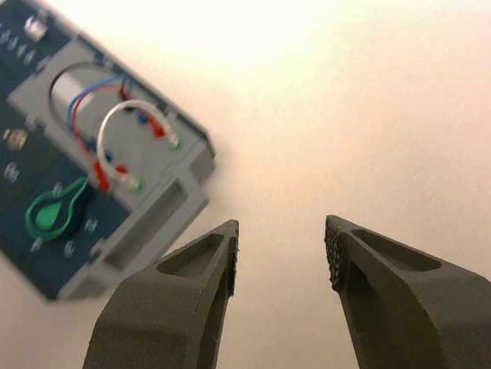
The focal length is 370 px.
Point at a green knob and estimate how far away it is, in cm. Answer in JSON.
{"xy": [54, 213], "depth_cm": 33.7}
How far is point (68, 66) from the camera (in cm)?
40.9
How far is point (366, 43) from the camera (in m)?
0.514
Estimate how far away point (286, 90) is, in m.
0.493
